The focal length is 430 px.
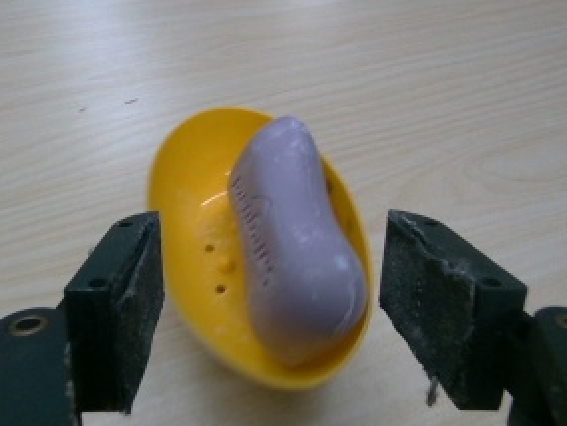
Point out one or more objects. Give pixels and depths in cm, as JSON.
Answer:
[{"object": "dish", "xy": [201, 241], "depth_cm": 18.3}, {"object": "purple soap bar", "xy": [295, 241], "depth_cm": 13.3}]

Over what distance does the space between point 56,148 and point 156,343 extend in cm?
14.1

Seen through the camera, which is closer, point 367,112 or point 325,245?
point 325,245

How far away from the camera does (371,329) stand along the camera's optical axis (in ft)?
0.64

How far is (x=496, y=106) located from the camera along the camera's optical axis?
1.019 ft

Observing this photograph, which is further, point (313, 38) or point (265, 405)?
point (313, 38)

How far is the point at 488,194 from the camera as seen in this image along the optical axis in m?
0.26

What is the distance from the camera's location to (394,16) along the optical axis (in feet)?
1.27

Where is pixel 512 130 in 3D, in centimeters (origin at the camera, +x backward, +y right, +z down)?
(-29.5, 14.7, -5.4)

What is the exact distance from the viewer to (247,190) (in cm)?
15.1

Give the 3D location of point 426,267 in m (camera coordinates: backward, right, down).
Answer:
(-0.088, 0.028, 0.011)

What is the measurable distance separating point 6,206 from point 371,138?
0.706 ft

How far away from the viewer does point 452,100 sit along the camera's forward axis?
311 mm

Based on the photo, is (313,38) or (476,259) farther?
(313,38)

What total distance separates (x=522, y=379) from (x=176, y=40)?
0.33m

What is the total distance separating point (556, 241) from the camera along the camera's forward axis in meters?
0.24

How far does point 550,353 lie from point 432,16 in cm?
38.9

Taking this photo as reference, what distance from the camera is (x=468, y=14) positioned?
0.40 m
